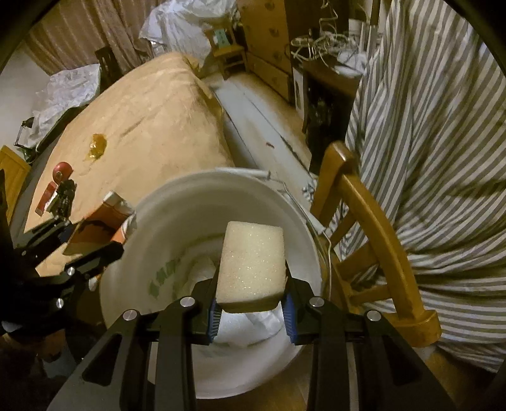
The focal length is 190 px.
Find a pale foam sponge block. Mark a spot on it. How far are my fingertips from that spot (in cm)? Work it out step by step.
Where the fingertips would meet: at (254, 268), depth ≈ 12.9 cm
Pale foam sponge block: at (252, 277), depth ≈ 8.9 cm
Ahead = object depth - fingertip depth = 8.9 - 12.9 = -4.0 cm
Right of the fingertips ≈ -0.1 cm
Down from the fingertips ≈ -0.7 cm
Distance = √(ahead² + right² + down²) = √((-4.0)² + (-0.1)² + (-0.7)²) = 4.1 cm
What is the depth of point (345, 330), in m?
0.06
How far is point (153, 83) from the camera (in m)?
0.55
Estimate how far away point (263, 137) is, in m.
1.02
